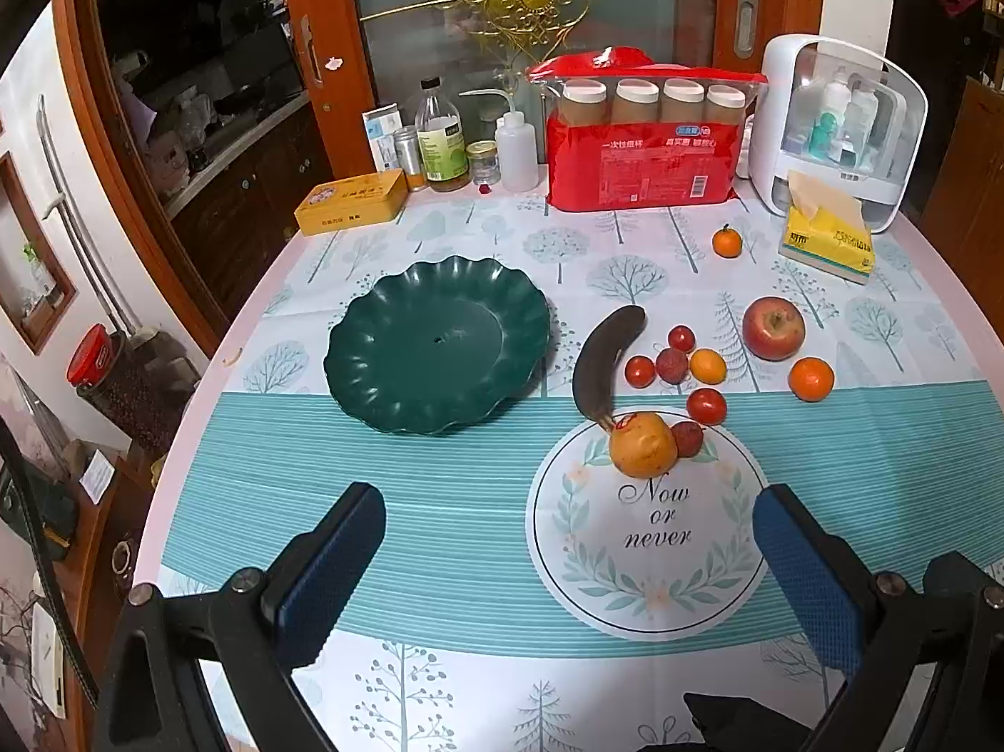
[request] If the red apple is dragged toward the blackened banana, which side of the red apple leads, left or right? Format: JSON
[reply] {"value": "left"}
[request] In the camera image, which way does the gripper travel when it goes straight from the blackened banana over to the yellow tissue pack: left or right? Format: JSON
[reply] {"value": "right"}
[request] To swap the places of the yellow-orange pear-like fruit at (642, 444) and the yellow tissue pack, which way in the image must the yellow-orange pear-like fruit at (642, 444) move, right or left? Format: JSON
[reply] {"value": "right"}
[request] Which side of the photo, top or bottom, should a crop start from so that the yellow-orange pear-like fruit at (642, 444) disappears before the red apple? Format: JSON
[reply] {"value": "bottom"}
[request] If the red apple must leave the photo by the nearest side, which way does it travel, left or right? Format: JSON
[reply] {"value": "right"}
